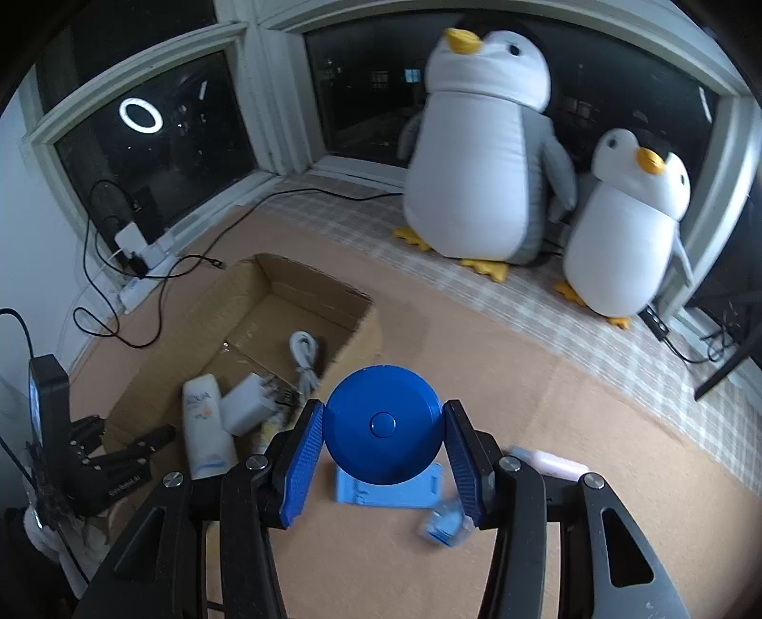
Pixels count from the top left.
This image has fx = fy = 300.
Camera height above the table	23.6 centimeters.
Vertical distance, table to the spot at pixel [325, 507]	0.0 centimeters.
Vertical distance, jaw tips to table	11.0 centimeters.
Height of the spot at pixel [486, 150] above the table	14.1 centimeters.
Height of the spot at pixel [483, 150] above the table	14.1 centimeters.
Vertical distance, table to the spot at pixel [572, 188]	11.9 centimeters.
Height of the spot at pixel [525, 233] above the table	5.8 centimeters.
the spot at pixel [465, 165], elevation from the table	12.2 centimeters.
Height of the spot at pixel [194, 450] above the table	3.7 centimeters.
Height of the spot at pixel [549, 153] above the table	14.7 centimeters.
